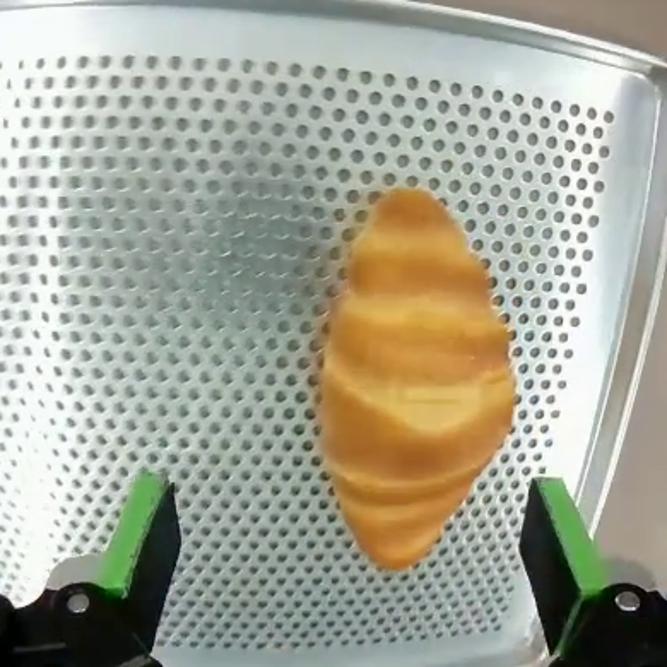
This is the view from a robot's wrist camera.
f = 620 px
I need the width of the golden croissant. (Unit: inches) Format: JSON -> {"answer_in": 2.5}
Find the depth of the golden croissant. (Unit: inches) Format: JSON -> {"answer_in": 7.4}
Next, the distance between the perforated metal tray at (86,197) and the golden croissant at (418,382). (Unit: inches) Format: JSON -> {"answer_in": 5.1}
